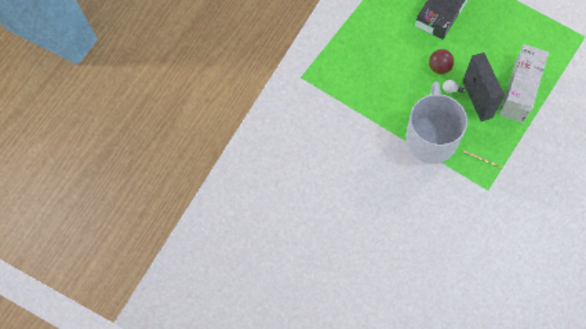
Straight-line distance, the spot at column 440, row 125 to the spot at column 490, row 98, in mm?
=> 98
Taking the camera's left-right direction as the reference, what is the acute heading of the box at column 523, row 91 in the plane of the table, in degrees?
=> 68
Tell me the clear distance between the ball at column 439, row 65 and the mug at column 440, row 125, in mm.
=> 38
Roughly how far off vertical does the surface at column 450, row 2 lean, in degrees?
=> 90
